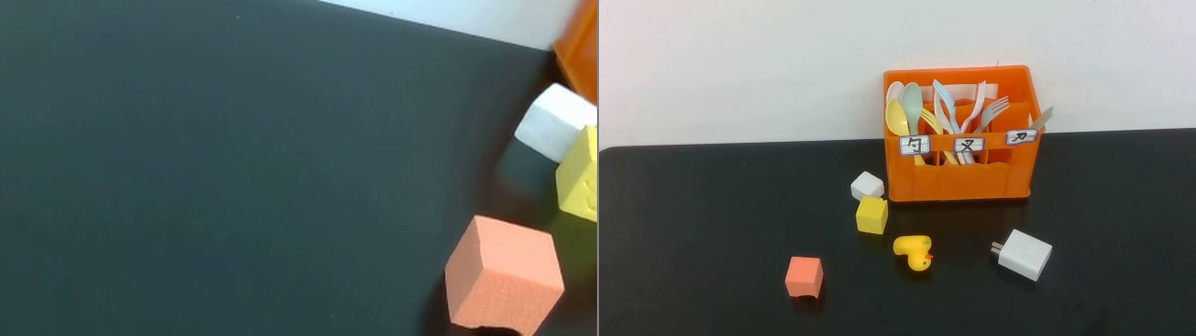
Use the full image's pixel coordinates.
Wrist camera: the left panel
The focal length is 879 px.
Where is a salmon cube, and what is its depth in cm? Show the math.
Position in the image: (504, 277)
Edge pixels: (447, 265), (562, 294)
Size in the image = sqrt((562 - 447)^2 + (294 - 265)^2) = 119 px
True size: about 5.2 cm
Depth = focal length * true size / size in the image = 879 * 5.2 / 119 = 38.4 cm
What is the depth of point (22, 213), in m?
0.38
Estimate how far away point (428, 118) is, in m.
0.52
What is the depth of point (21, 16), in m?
0.50
